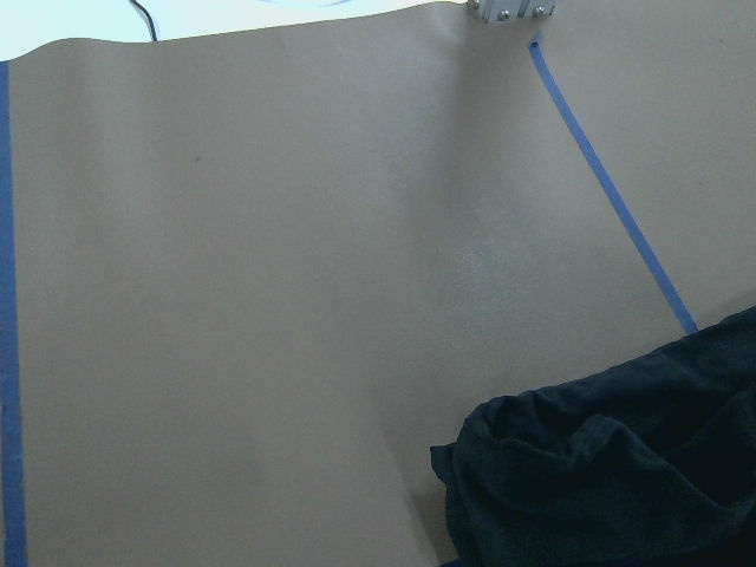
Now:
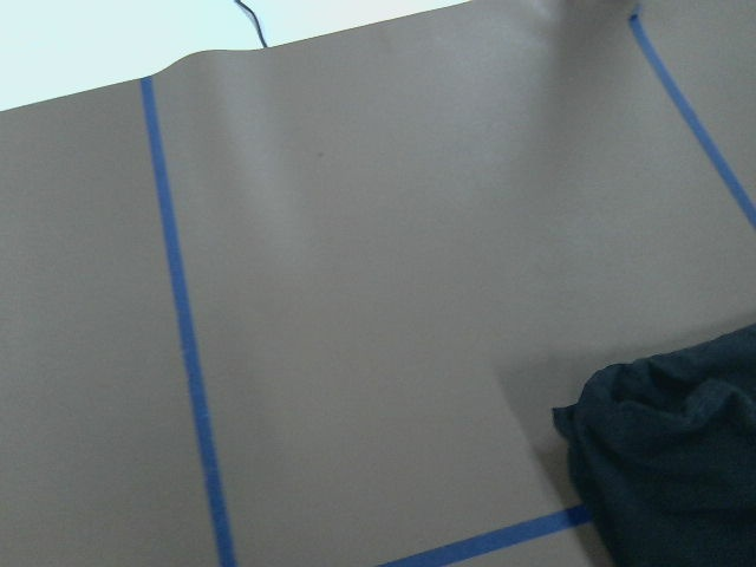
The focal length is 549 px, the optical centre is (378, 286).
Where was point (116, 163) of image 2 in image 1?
out of view
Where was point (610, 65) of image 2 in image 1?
[509, 91]
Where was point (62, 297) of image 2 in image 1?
out of view
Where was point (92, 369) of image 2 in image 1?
out of view
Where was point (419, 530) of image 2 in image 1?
out of view
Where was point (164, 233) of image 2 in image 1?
out of view
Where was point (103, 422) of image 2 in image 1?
out of view
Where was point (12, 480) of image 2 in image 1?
out of view
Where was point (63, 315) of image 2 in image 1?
out of view
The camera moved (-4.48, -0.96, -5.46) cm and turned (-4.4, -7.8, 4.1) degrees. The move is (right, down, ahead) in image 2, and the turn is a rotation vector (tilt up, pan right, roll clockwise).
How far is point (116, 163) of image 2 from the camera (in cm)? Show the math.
In image 1: out of view, so can't triangulate
Estimated depth ≈ 47.3 cm
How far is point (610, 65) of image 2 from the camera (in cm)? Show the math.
In image 1: (509, 91)
Lens distortion: small
Without the rotation = (509, 91) rotated by (4.4, 7.8, -4.1) degrees = (580, 20)
Shift in y = 20 − 65 = -45 px
Pixels from centre = 20 − 286 = -266 px
Depth = (focal length × move down − pixels from centre × move ahead) / shift = (549 × (-0.96) − (-266) × (-5.46)) / (-45) = (-527.04 − 1452.36) / (-45) = -1979.4 / (-45) = 44.0 cm
